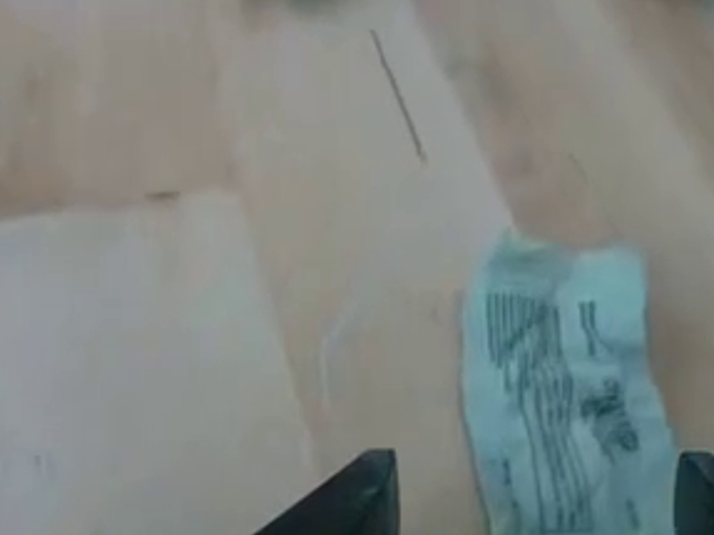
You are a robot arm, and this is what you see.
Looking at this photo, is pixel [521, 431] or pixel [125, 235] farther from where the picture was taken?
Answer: pixel [125, 235]
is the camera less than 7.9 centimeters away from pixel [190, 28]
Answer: nope
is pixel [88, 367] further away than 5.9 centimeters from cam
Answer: yep
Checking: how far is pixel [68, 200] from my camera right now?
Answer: around 14.1 centimeters
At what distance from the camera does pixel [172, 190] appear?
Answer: around 14.3 centimeters
